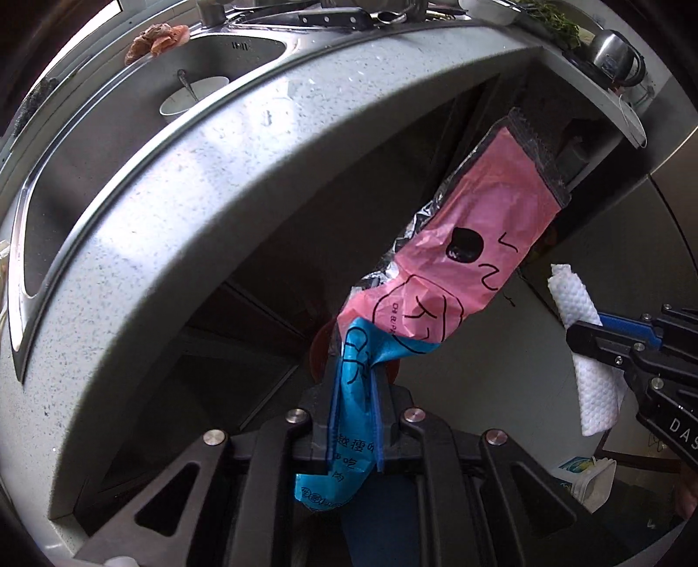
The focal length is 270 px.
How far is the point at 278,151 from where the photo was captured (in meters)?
0.12

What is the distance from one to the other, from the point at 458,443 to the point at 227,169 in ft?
0.51

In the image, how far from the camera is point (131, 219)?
0.11 meters

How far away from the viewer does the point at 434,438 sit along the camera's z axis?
2.39 inches

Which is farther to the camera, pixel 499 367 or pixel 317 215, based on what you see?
pixel 499 367

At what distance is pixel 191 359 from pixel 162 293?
14.6cm

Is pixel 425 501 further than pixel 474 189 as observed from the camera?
No

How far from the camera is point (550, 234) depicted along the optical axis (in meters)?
0.74

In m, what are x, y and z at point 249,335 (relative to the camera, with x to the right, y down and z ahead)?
(-0.141, 0.055, 0.338)

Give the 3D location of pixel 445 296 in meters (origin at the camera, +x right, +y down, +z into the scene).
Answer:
(0.034, 0.001, 0.093)

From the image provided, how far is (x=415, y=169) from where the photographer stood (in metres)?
0.40

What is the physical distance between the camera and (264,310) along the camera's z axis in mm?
324

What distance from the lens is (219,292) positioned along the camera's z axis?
209mm

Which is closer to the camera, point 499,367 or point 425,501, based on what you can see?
point 425,501

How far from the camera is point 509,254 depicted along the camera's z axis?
86mm

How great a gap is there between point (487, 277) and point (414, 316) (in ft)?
0.10

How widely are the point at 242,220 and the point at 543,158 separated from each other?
147 millimetres

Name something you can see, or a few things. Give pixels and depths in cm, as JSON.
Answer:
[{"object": "speckled counter", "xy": [174, 209], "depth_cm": 11.1}]
